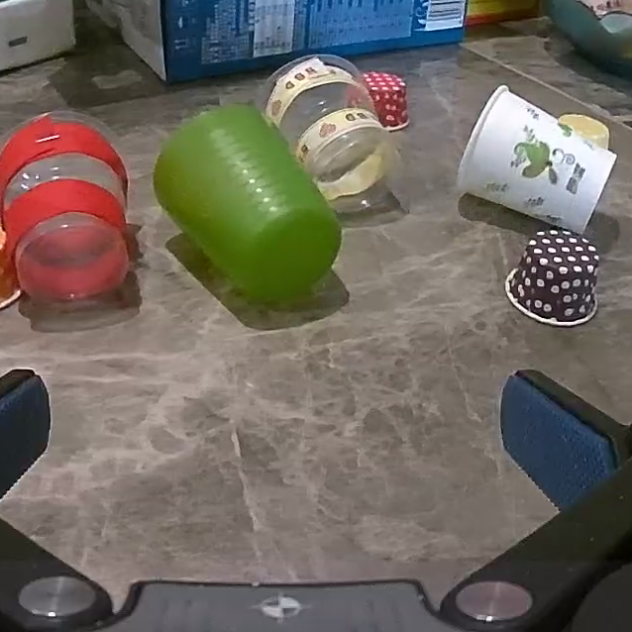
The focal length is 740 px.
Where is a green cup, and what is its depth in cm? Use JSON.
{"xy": [226, 174], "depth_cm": 33.0}
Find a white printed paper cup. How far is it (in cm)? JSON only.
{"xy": [523, 161], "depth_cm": 38.2}
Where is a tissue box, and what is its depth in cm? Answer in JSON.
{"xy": [1, 18], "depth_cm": 55.4}
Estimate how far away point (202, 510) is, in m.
0.244
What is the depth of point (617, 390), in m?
0.295
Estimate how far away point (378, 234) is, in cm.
39.3
